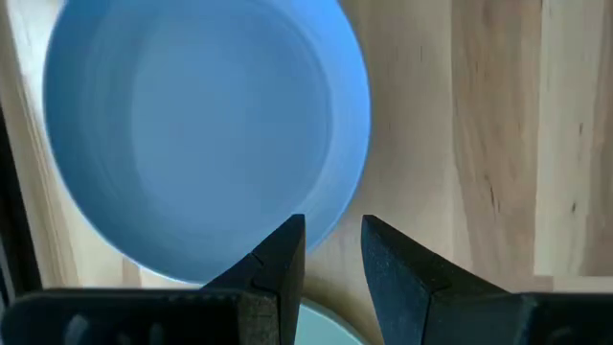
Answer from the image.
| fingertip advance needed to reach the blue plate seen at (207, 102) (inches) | 4 |
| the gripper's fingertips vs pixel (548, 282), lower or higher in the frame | higher |
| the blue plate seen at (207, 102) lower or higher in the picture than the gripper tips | higher |
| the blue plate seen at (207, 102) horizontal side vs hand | left |
